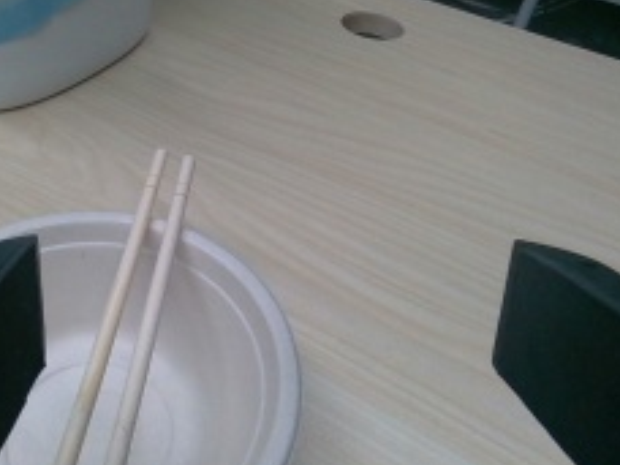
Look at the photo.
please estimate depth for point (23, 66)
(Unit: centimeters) 30.2 centimeters
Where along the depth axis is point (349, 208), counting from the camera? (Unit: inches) 12.0 inches
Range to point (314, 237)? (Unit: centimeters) 28.6 centimeters
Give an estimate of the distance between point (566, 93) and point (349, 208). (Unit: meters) 0.219 meters
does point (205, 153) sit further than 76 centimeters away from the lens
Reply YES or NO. NO
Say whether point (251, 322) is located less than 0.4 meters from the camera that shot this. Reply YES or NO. YES
